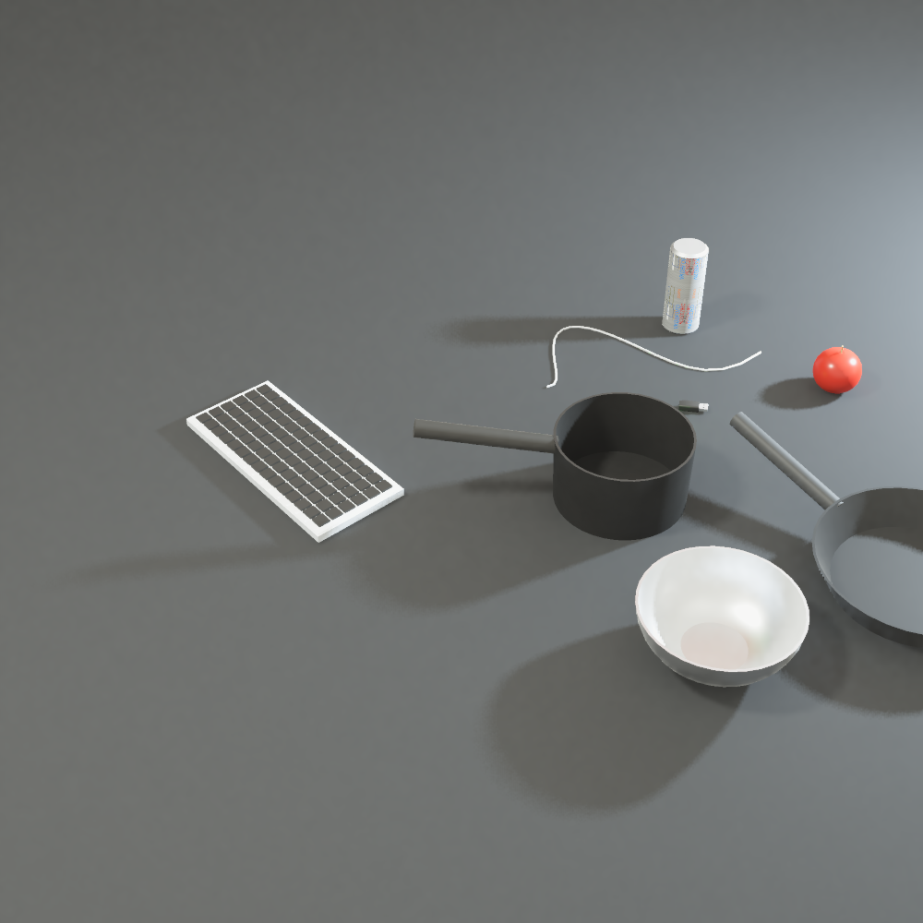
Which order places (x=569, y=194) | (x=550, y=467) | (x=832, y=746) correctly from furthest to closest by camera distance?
1. (x=569, y=194)
2. (x=550, y=467)
3. (x=832, y=746)

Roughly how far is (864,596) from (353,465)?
2.066 ft

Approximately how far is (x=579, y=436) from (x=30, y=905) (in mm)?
821

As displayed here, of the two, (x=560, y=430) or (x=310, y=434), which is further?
(x=310, y=434)

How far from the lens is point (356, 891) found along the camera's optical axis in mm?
1136

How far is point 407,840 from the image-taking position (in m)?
1.176

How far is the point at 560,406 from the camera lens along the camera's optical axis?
1.686 meters

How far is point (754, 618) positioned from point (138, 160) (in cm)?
146.5

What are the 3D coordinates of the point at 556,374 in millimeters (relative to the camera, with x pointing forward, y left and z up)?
(1738, -132, 122)

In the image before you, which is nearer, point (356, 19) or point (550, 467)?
point (550, 467)

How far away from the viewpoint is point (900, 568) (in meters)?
1.437

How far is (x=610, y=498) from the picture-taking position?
4.737ft

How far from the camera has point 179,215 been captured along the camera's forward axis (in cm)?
210.5

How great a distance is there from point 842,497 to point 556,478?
358 millimetres

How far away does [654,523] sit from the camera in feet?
4.843

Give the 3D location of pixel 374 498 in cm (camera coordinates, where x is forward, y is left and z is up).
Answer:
(152.7, 10.7, -4.6)

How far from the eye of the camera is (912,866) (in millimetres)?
1148
